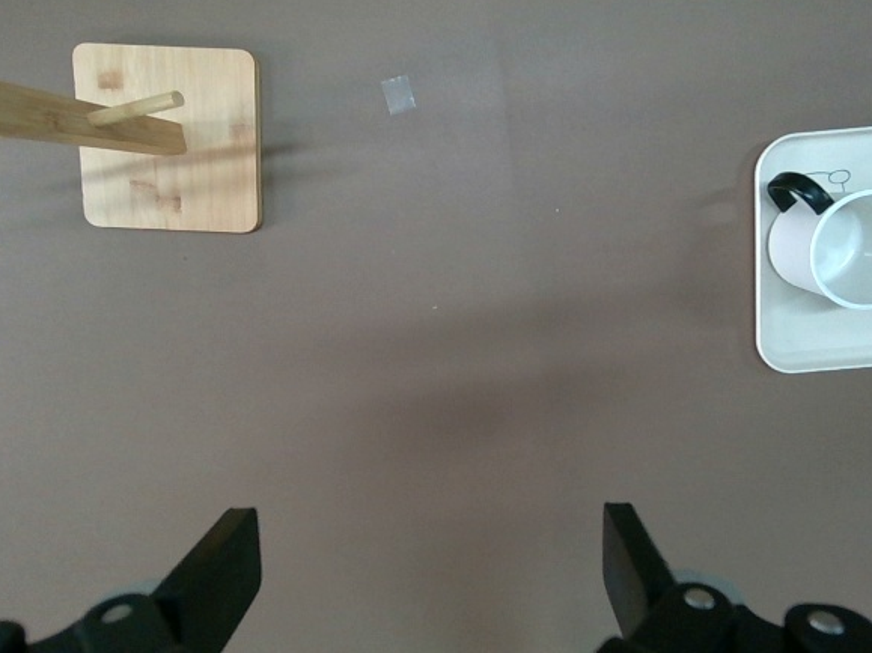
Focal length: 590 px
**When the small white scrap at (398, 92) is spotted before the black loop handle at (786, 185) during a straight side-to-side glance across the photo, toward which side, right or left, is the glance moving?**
right

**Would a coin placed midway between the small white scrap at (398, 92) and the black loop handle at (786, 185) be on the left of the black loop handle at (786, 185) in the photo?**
yes

